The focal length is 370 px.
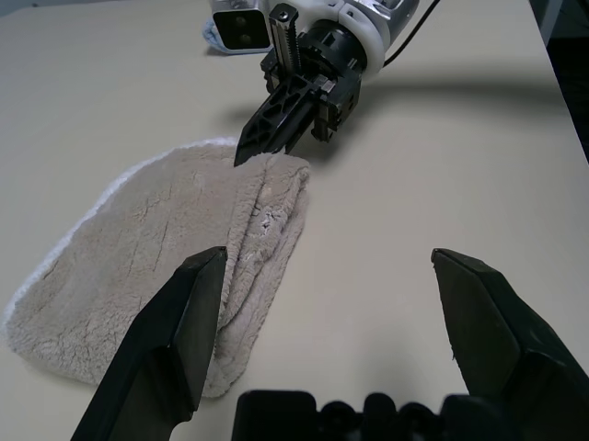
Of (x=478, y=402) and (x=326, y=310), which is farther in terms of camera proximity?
(x=326, y=310)

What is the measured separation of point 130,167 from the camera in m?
0.327

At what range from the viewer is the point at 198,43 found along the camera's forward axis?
529 mm

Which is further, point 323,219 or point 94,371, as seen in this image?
point 323,219

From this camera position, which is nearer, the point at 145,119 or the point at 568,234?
the point at 568,234

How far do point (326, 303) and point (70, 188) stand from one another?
0.831 feet

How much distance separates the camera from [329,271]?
0.723 ft

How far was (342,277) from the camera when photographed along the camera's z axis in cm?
21.7

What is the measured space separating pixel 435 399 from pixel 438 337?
3.1 cm

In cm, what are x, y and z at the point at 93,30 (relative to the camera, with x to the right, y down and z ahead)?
(-36.2, -36.0, 65.4)

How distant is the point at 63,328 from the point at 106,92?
35.6cm

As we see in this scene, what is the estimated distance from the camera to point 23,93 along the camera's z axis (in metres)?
0.487

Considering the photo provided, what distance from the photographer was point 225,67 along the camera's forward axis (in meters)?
0.453

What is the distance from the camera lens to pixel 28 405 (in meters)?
0.188

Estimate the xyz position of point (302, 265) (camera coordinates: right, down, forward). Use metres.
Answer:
(0.006, 0.023, 0.226)

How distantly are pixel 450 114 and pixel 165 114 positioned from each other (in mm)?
286

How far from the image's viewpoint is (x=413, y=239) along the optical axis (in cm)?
22.8

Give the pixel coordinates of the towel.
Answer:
(157,265)
